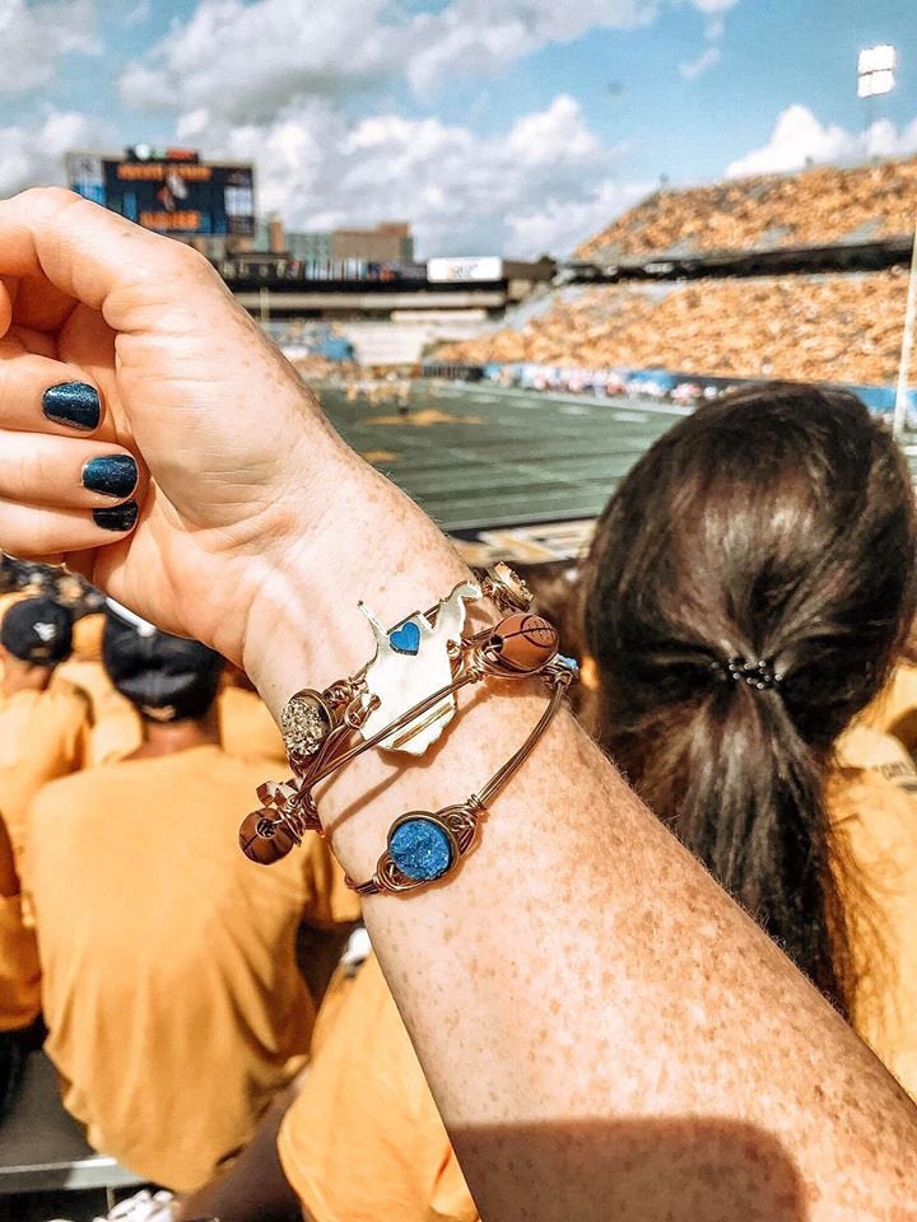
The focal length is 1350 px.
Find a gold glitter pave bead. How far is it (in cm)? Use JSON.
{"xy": [305, 724], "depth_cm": 27.1}
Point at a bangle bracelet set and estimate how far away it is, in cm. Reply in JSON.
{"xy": [410, 727], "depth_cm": 26.6}
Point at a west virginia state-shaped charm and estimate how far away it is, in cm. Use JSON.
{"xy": [415, 671], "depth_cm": 27.0}
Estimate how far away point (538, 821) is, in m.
0.26
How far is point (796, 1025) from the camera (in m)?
0.25
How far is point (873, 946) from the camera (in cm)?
33.2
